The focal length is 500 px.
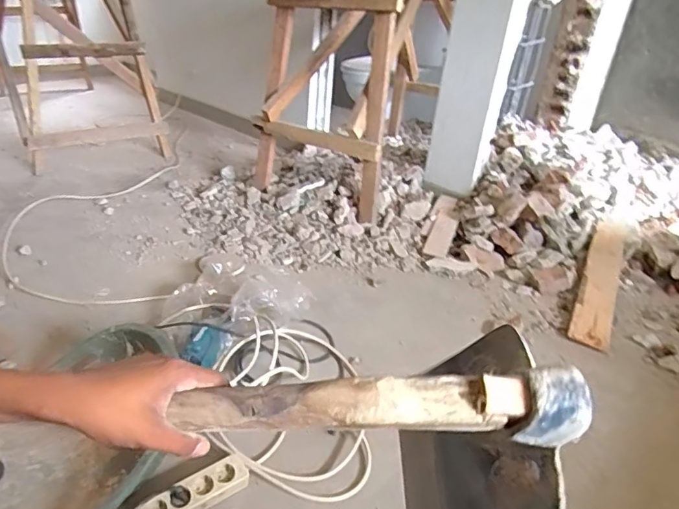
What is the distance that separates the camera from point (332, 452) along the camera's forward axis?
3.338 feet

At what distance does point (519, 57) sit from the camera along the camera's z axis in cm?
209.9

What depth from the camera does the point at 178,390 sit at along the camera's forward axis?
0.404 m

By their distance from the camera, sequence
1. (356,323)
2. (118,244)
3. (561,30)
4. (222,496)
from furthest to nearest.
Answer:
1. (561,30)
2. (118,244)
3. (356,323)
4. (222,496)

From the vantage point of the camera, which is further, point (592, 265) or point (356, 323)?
point (592, 265)

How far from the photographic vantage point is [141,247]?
1689 mm

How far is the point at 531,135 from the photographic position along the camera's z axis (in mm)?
2007

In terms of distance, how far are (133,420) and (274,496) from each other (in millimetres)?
643

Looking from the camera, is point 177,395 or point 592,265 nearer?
point 177,395

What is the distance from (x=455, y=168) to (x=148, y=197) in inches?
49.01

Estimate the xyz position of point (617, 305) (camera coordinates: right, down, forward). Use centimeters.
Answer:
(82.8, 15.5, 157.4)

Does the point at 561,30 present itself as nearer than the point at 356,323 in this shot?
No

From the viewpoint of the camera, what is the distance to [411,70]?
2.643 meters

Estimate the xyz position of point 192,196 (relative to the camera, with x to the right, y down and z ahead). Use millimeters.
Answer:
(-617, -244, 2049)

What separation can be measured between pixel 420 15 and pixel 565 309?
70.69 inches

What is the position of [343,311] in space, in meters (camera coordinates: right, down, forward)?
(0.008, 0.170, 1.507)

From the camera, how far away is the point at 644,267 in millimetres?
1762

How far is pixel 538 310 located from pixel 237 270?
924mm

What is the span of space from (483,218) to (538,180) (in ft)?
0.870

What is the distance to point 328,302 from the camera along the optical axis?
1528mm

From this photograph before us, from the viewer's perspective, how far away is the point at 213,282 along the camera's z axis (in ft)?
4.951

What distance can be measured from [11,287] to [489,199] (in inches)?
62.82

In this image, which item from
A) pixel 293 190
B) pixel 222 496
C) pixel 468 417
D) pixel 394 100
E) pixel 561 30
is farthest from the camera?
pixel 394 100
